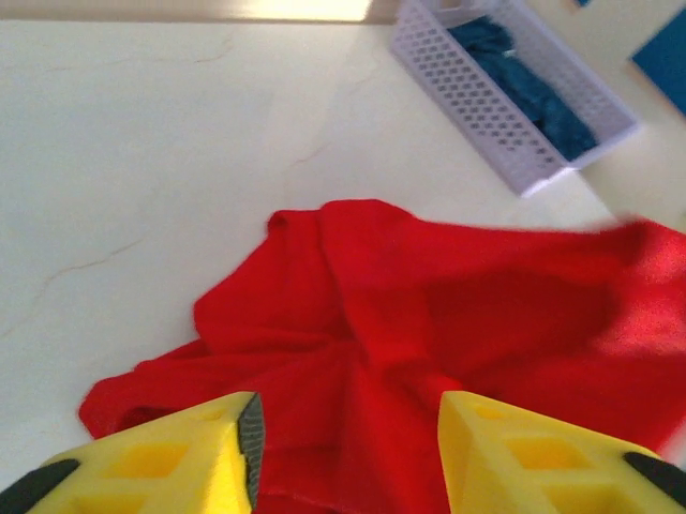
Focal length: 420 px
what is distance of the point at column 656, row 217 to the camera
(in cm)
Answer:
approx. 64.7 cm
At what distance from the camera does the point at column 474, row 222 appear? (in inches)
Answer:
approx. 20.2 in
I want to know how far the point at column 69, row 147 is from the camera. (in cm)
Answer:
approx. 37.2 cm
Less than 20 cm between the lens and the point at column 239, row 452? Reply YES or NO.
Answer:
YES
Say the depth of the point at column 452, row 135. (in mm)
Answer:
approx. 585 mm
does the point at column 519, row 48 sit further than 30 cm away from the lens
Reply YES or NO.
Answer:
YES
